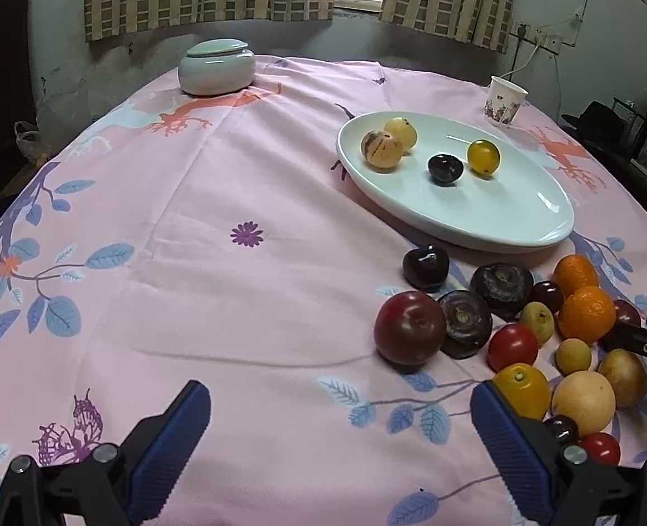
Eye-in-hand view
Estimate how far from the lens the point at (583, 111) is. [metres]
1.103m
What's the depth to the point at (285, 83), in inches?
21.3in
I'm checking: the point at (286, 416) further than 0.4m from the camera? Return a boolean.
false
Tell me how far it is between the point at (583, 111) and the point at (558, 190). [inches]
53.3in
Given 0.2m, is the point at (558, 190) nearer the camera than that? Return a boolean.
false
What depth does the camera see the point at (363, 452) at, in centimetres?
14.5cm
